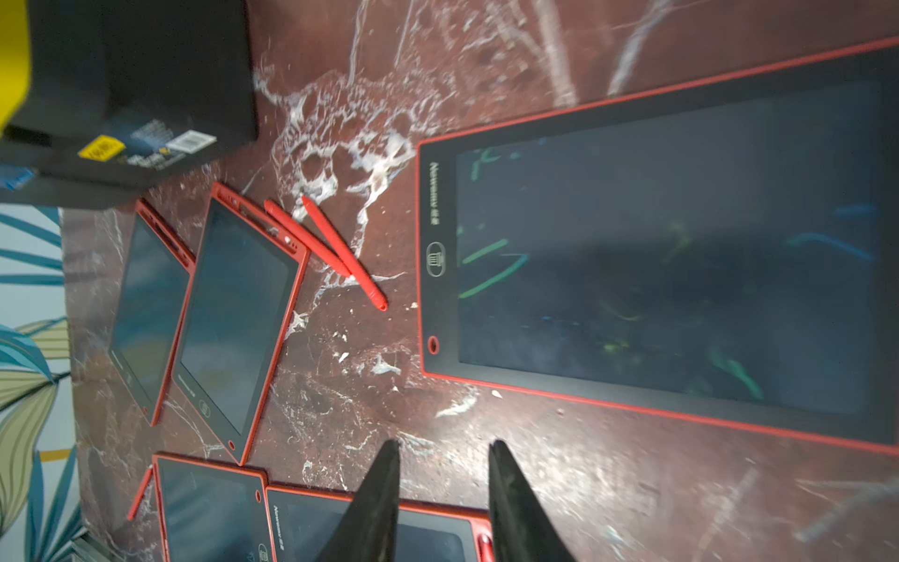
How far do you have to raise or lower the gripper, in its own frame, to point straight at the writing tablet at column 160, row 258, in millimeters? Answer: You'd move 57 millimeters down.
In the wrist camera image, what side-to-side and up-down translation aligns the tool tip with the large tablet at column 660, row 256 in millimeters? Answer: Adjust 102 millimeters right and 29 millimeters up.
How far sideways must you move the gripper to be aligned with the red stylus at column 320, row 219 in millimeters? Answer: Just about 98 millimeters left.
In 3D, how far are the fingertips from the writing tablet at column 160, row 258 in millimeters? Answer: My estimate: 428 millimeters.
